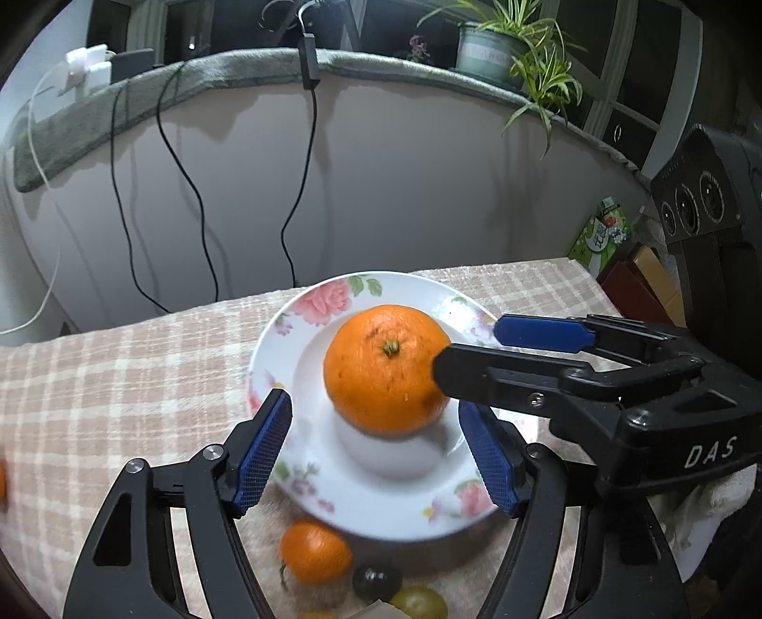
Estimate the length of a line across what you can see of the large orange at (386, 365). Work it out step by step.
True size ≈ 6.7 cm
Opposite edges: (384, 434), (388, 305)
Apparent size = √((388 - 384)² + (434 - 305)²) = 129 px
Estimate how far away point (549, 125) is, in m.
0.236
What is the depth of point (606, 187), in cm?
53.8
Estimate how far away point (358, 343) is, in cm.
14.2
